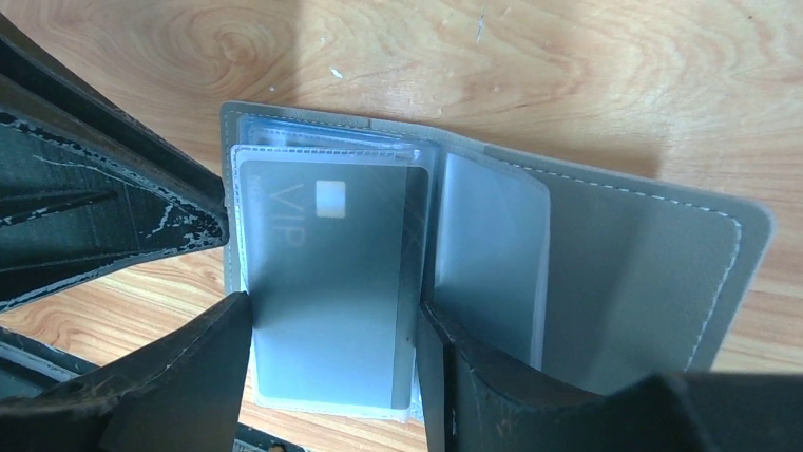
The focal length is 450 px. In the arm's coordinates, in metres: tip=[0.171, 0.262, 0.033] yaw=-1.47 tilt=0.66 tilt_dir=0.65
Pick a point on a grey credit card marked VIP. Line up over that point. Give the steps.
Grey credit card marked VIP: pixel (330, 286)
Spot straight below the gripper: (333, 305)
Offset right in the picture ~ 0.002 m
Offset up in the picture ~ 0.009 m
Picture right, in the arm's axes = (cos(yaw), sin(yaw)) = (cos(-1.47), sin(-1.47)) = (0.101, -0.995)
Picture up, in the arm's axes = (-sin(yaw), cos(yaw)) = (0.995, 0.101)
Move = offset right * picture right + offset up * picture up = 0.002 * (0.101, -0.995) + 0.009 * (0.995, 0.101) = (0.009, -0.001) m
Target = tip + move = (0.171, 0.262) + (0.009, -0.001) = (0.180, 0.261) m
Distance to move = sqrt(0.009**2 + (-0.001)**2) = 0.009 m
Already lined up (within 0.02 m)? 0.009 < 0.02, so yes
